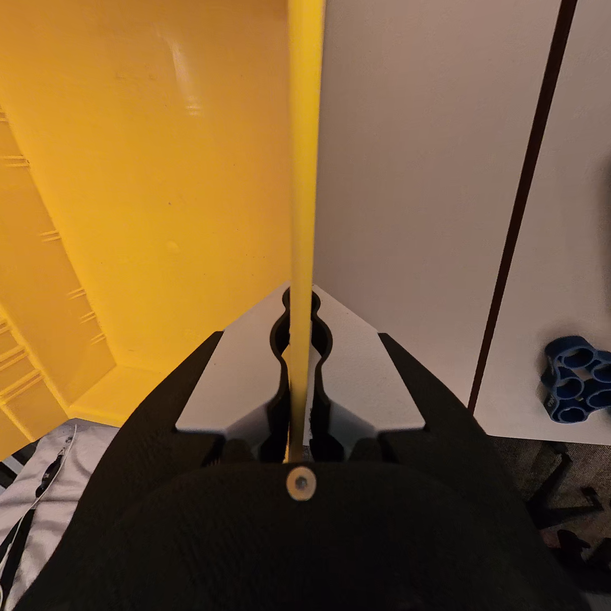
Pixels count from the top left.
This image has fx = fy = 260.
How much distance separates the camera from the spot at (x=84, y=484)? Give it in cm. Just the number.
44
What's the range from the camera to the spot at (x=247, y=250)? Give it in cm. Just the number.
17
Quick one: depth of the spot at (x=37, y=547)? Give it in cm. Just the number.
39
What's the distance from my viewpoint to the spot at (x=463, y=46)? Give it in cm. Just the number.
12
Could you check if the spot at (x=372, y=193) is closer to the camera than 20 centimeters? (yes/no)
Yes
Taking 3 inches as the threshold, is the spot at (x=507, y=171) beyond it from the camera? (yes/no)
Yes
